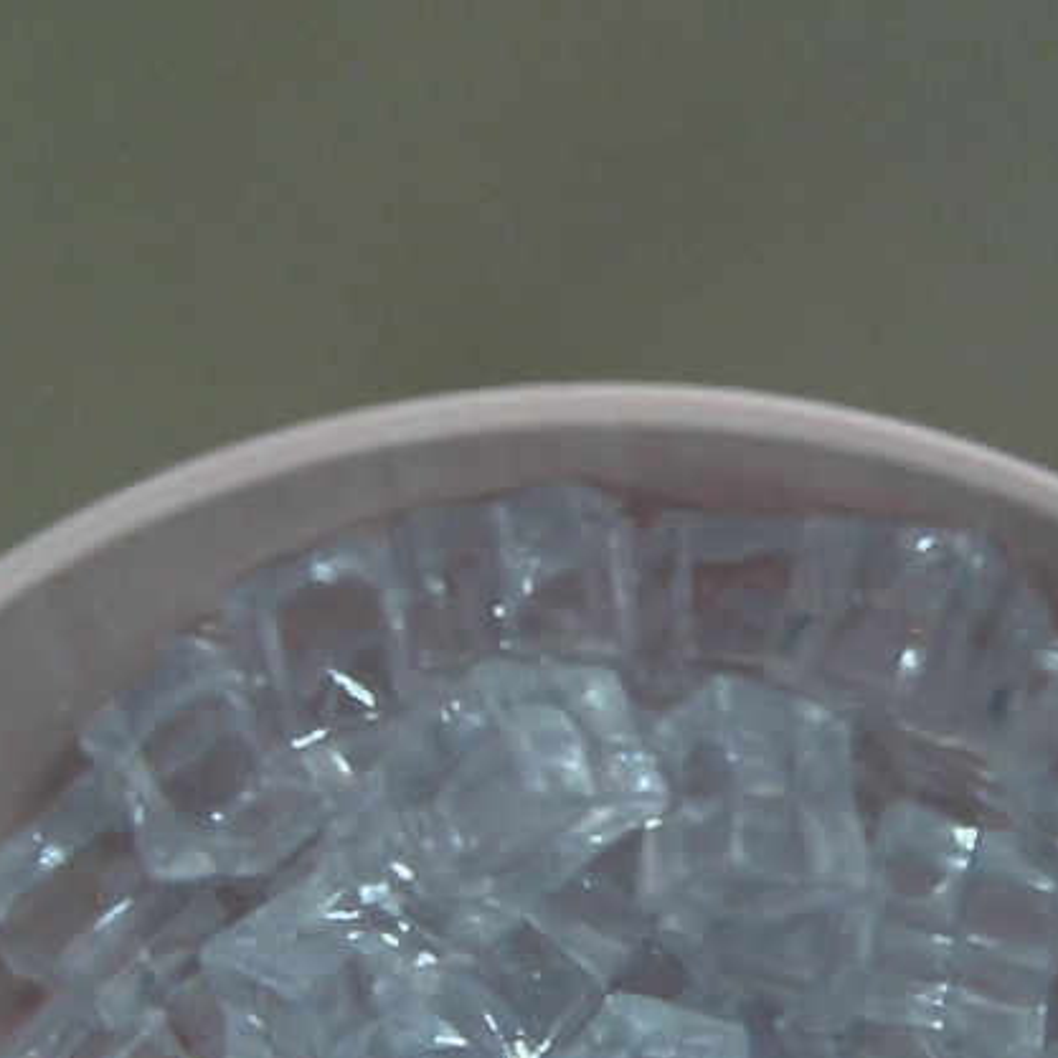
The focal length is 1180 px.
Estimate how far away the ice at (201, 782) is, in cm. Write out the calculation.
Actual size ≈ 2.8 cm
Edges: (138, 685), (260, 871)
Size in the image = √((260 - 138)² + (871 - 685)²) = 222 px
Distance from the camera = focal length × actual size / size in the image = 1180 × 2.8 / 222 = 14.9 cm
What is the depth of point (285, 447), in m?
0.102
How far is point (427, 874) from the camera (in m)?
0.147
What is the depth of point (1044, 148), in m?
0.190
